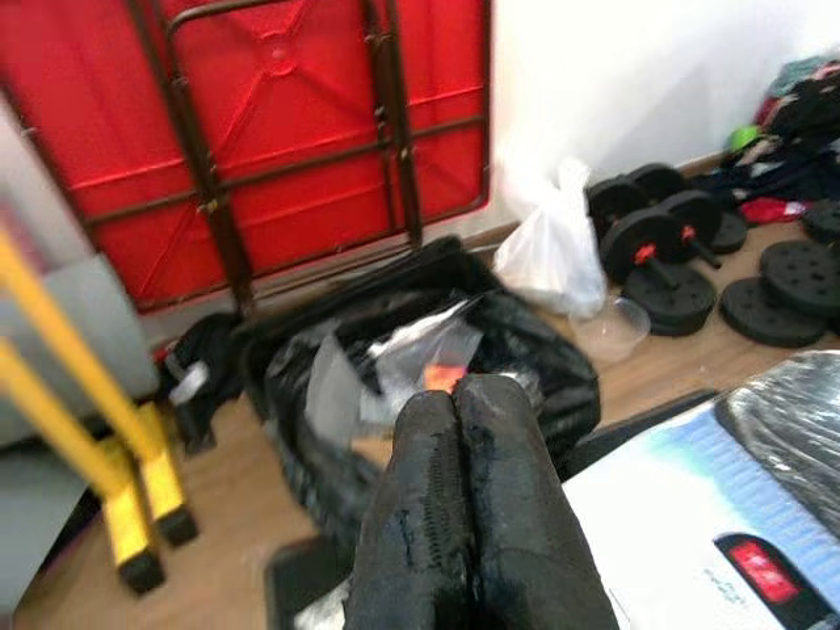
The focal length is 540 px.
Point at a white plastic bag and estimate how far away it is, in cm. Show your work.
Position in the image: (546, 261)
Edges: (537, 175), (554, 310)
Span in pixels = √((554 − 537)² + (310 − 175)²) = 136 px
Physical span ≈ 31.8 cm
Depth = focal length × physical span / span in pixels = 540 × 31.8 / 136 = 126.3 cm
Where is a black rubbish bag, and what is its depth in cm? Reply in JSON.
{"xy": [331, 479], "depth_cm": 69.6}
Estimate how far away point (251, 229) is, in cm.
107.8
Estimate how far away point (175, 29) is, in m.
0.811
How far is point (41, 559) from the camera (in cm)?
83.5
